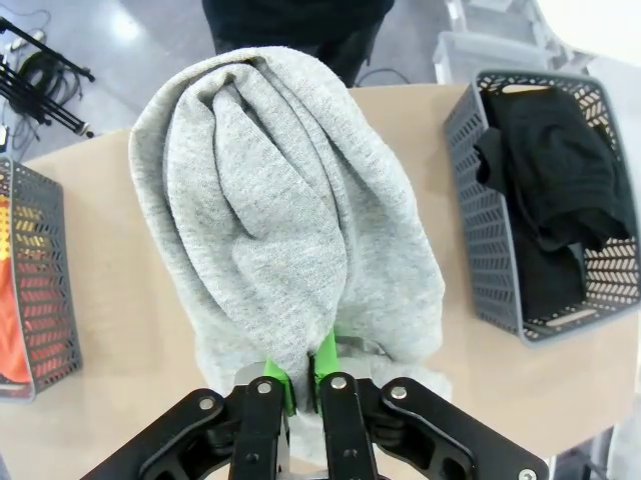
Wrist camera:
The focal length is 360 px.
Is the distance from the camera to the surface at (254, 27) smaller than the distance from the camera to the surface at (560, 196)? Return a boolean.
false

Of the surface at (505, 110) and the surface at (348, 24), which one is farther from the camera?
surface at (348, 24)

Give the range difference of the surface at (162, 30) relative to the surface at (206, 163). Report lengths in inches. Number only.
48.4

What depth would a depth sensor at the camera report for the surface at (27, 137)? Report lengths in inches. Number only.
51.0

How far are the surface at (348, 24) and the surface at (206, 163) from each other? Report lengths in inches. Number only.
20.7

